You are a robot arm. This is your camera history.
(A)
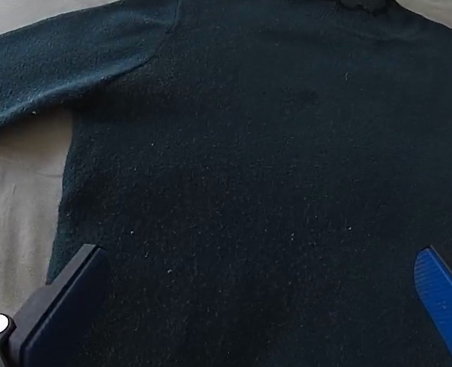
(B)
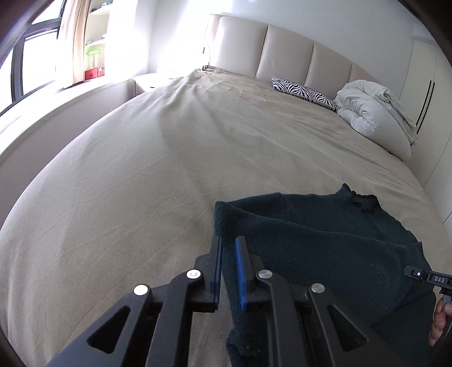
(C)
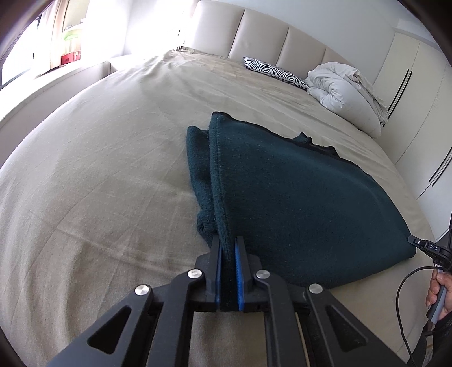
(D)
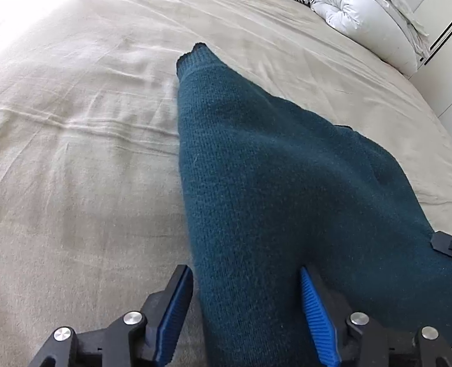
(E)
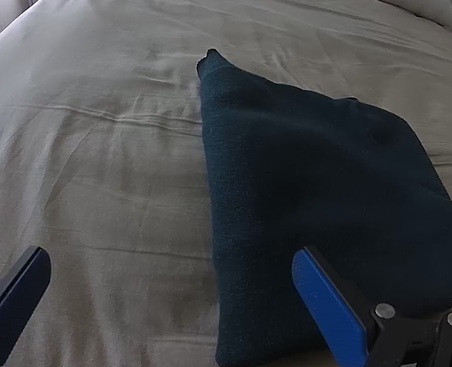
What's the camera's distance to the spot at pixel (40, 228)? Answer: 19.0 cm from the camera.
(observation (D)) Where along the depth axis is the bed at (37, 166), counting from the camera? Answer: 12.7 cm.
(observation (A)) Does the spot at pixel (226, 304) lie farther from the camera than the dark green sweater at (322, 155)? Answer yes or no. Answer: no
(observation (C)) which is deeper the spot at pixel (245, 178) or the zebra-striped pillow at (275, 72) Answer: It would be the zebra-striped pillow at (275, 72).
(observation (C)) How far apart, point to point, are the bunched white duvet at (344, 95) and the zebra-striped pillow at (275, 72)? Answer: That's roughly 61.4 cm.
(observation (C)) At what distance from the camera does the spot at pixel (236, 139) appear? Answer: I'd say 23.4 cm.
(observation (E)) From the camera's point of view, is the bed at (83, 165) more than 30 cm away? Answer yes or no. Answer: no
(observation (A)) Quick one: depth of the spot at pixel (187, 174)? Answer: 23.5 cm from the camera.
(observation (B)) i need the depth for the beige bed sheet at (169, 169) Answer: Somewhere near 24.8 cm.
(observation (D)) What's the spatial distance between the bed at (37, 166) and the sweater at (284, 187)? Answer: It comes to 15.1 cm.
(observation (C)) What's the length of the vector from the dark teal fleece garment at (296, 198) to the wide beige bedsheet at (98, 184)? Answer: Just about 23.0 cm.
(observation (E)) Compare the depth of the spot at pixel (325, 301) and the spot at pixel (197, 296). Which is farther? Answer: The spot at pixel (197, 296) is more distant.
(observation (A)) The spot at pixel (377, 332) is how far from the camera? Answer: Close to 18.3 cm.
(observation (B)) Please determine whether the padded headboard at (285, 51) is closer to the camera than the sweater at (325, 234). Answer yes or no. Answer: no
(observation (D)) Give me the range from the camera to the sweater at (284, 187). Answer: Somewhere near 12.9 cm.
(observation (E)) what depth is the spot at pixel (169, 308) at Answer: Close to 18.1 cm.
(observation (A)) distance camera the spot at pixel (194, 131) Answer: 25.5 cm from the camera.
